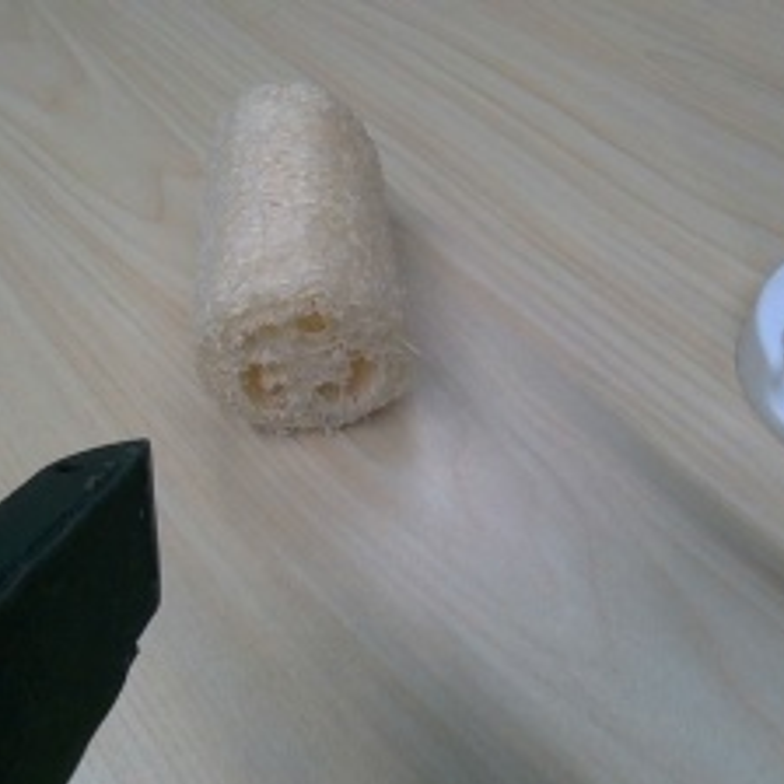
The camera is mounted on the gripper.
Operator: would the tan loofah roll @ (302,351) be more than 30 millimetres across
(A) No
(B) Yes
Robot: B
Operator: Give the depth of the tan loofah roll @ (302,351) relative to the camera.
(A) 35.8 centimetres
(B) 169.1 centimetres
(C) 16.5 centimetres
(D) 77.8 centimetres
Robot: C
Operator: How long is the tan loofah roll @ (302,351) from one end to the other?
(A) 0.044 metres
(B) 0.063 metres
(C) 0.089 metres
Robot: C
